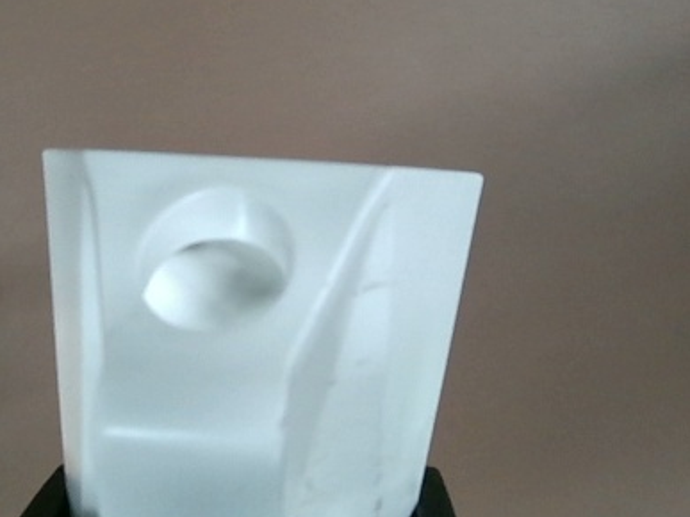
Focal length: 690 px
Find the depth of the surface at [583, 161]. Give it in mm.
575 millimeters

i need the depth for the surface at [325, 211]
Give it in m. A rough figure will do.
0.11 meters

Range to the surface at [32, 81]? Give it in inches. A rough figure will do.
19 inches

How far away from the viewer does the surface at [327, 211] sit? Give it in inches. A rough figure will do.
5 inches

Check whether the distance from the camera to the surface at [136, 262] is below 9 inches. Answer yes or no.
yes

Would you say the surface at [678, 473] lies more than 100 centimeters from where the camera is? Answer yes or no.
no

